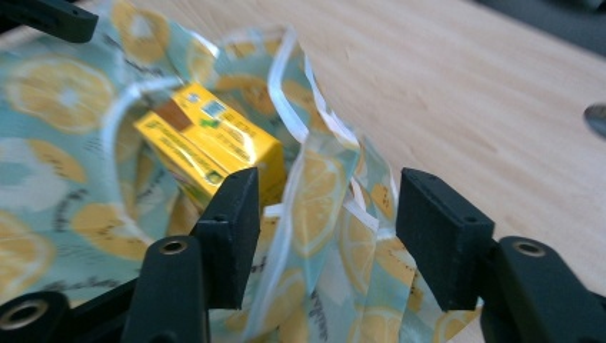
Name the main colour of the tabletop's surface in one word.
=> Beige
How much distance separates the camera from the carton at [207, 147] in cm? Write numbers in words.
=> Fifteen centimetres
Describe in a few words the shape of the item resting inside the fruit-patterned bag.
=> A rectangular box
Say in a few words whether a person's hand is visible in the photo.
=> No, no hand is visible.
